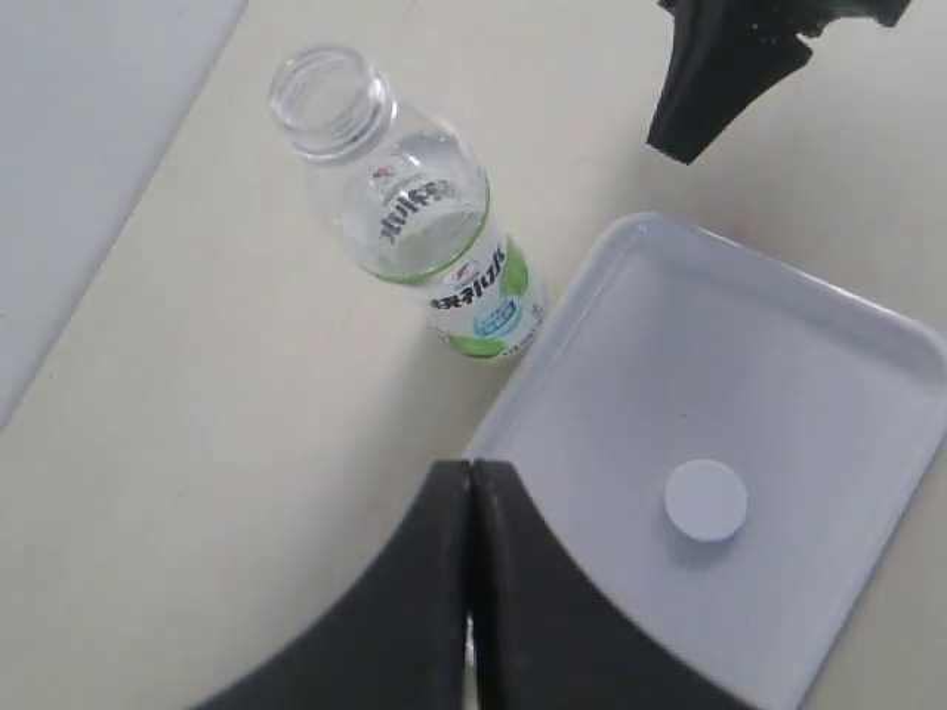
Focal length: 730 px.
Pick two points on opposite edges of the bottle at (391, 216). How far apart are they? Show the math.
Actual size ≈ 6.1 cm
Edges: (348, 251), (470, 152)
Size in pixels = √((470 − 348)² + (251 − 152)²) = 157 px
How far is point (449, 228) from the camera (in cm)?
27.8
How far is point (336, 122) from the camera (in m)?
0.219
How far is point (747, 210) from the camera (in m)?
0.412
